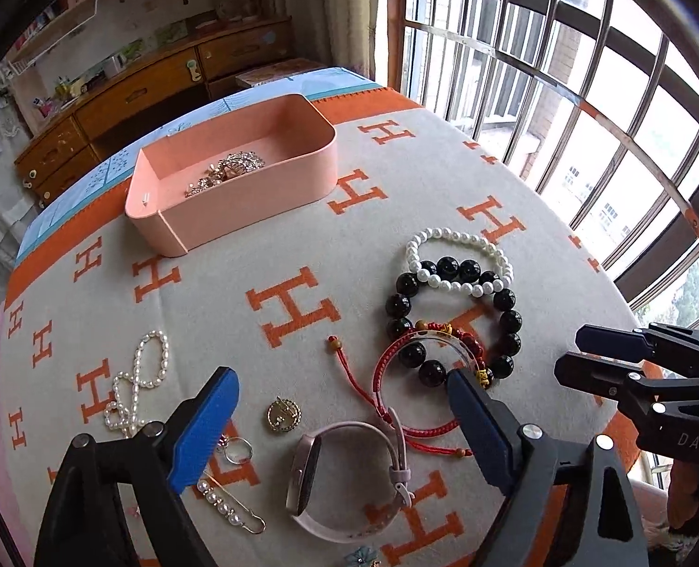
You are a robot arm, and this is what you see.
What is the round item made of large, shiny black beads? A beaded bracelet.
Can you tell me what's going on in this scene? Several accessories, including beaded bracelets, a red cord bracelet and a pale pink watch, are spread out on a cloth patterned with orange H shapes. A pink open tray holding more jewelry sits toward the back, and dark gripper jaws with blue pads reach in from the front. There is a barred window on the right and wooden drawers in the background.
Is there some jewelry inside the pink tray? Yes, a small pile of shiny jewelry is lying in it.
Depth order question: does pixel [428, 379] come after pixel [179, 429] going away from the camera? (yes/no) yes
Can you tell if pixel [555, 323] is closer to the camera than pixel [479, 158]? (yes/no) yes
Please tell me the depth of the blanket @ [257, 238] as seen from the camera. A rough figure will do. It's roughly 21 cm from the lens.
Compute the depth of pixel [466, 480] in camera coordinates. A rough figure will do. Approximately 12 cm.
